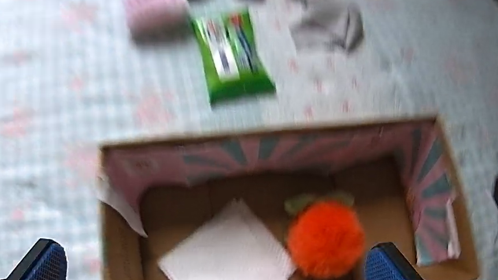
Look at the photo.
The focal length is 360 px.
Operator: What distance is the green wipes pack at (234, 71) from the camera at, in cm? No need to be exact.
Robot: Close to 38 centimeters.
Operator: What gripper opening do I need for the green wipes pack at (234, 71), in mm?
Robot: Best guess: 60 millimeters.
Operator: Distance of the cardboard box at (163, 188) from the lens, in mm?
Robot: The camera is 346 millimeters from the cardboard box at (163, 188).
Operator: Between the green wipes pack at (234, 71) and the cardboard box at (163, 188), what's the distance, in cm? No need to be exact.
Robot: Straight line: 14 centimeters.
